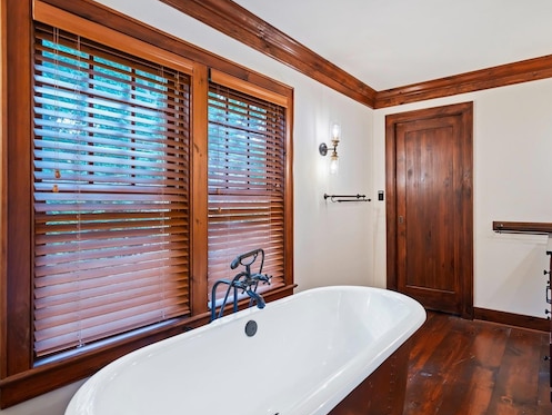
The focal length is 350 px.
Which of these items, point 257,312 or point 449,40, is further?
point 449,40

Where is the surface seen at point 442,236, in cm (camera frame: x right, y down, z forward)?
(179, 31, 364)

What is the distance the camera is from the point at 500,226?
325cm

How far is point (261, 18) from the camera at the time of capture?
2.46m

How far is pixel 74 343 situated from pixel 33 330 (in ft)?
0.63

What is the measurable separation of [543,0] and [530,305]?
2.50 meters

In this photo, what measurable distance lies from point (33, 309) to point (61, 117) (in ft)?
2.73

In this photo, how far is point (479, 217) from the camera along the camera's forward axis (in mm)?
3399

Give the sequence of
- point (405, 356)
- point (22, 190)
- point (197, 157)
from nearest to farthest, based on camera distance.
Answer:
point (22, 190) → point (405, 356) → point (197, 157)

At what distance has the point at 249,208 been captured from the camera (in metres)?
2.53

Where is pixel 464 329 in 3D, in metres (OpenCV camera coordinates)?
(1.79, 1.16, 3.17)

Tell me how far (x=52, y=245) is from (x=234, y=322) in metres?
0.89

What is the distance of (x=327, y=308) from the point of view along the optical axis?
234cm

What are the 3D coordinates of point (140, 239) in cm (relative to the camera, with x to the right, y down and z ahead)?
(-71, 17, 191)

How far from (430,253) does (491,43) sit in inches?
80.8

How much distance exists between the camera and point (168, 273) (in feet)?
6.68

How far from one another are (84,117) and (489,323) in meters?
3.71

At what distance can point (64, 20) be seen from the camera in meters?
1.63

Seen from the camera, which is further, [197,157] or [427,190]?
[427,190]

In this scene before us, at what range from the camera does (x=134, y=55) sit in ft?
6.19

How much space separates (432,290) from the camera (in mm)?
3702

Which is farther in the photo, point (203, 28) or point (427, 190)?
point (427, 190)

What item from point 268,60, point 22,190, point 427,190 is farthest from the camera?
point 427,190
